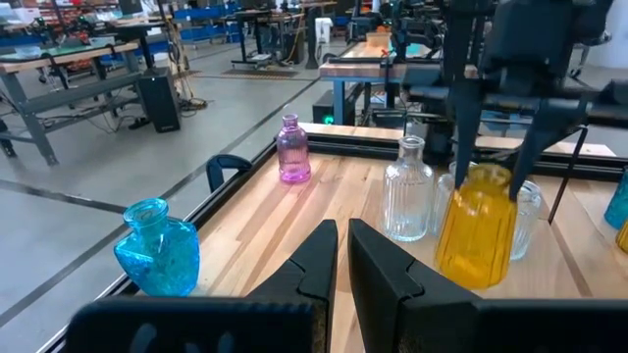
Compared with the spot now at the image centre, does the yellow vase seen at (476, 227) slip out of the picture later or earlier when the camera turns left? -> earlier
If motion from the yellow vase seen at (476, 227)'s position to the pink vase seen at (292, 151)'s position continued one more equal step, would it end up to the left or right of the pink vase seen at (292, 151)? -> left
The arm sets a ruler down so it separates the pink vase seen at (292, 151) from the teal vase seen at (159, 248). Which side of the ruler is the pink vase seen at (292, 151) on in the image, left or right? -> right
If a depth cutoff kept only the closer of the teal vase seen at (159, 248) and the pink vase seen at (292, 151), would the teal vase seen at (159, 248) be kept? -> yes
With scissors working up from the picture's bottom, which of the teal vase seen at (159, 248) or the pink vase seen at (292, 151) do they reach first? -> the teal vase
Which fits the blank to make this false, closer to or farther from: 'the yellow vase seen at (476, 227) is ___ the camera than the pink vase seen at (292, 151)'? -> farther from
